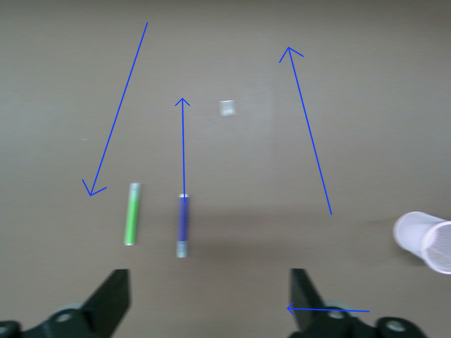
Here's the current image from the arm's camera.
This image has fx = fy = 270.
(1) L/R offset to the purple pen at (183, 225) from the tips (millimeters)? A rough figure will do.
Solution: Left: 82 millimeters
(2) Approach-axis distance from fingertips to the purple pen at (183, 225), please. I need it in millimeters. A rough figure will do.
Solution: 396 millimeters
